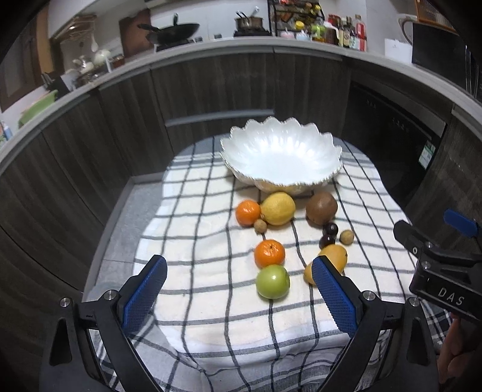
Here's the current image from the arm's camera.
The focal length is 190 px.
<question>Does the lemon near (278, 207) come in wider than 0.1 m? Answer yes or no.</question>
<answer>no</answer>
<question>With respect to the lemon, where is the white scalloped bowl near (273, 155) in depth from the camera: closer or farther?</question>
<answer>farther</answer>
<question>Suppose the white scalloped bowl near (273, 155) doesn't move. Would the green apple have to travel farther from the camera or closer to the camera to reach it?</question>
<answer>farther</answer>
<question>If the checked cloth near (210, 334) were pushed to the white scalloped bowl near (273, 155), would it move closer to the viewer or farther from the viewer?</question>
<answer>farther</answer>
